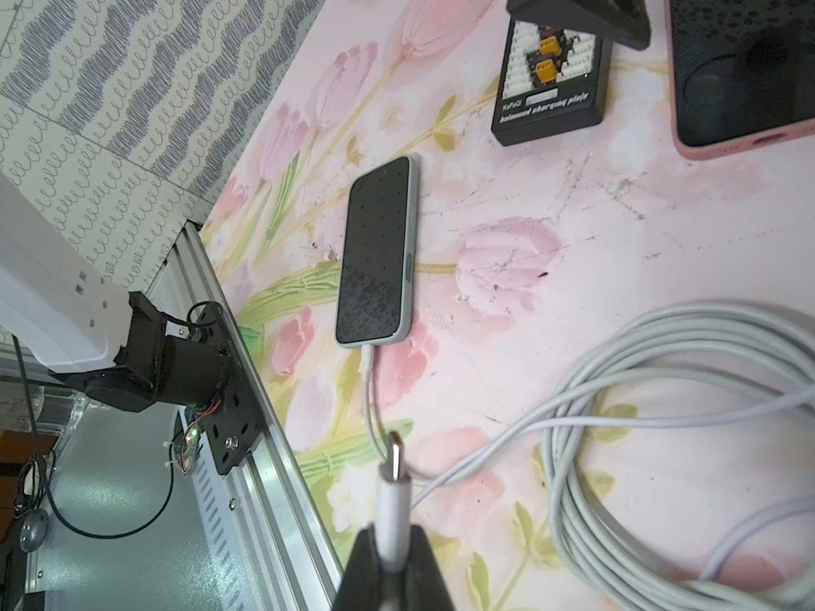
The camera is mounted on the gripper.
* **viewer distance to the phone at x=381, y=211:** 35.7 cm
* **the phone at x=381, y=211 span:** 15.0 cm
